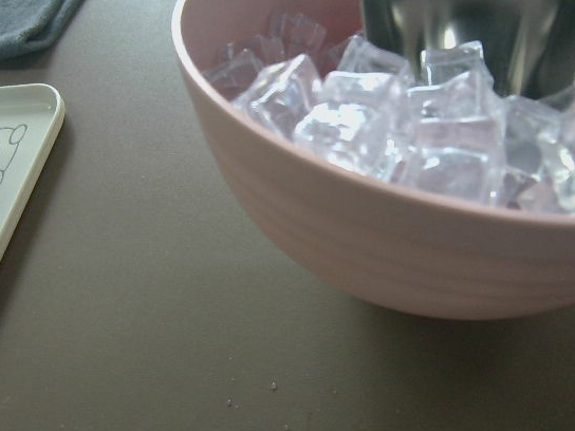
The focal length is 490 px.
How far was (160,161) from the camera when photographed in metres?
0.316

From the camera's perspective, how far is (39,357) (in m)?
0.267

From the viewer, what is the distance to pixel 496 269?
121 millimetres

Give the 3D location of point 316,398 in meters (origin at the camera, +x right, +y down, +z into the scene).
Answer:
(0.013, 0.083, 0.223)

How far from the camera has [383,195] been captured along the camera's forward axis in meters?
0.111

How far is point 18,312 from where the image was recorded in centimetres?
28.4

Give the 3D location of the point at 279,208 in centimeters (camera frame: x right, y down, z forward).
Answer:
(-0.2, -0.2, 13.9)

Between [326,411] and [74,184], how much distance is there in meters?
0.218

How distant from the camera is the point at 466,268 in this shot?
0.123 m

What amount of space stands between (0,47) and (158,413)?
33.5cm

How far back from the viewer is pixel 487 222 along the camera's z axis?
0.351 ft

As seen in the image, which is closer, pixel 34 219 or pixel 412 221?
pixel 412 221

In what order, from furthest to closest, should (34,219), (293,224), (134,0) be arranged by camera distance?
(134,0) → (34,219) → (293,224)

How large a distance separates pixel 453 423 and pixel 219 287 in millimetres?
129

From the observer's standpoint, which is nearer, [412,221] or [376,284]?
[412,221]

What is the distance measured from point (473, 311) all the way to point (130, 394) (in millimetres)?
177

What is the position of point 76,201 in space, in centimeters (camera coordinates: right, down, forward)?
(-13.6, -0.9, 31.6)

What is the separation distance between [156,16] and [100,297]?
239 mm

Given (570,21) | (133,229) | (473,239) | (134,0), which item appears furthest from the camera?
(134,0)

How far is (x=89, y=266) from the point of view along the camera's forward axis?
0.289 meters

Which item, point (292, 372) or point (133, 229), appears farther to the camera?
point (133, 229)

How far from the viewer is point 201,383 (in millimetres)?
239

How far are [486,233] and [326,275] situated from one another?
6.4 centimetres
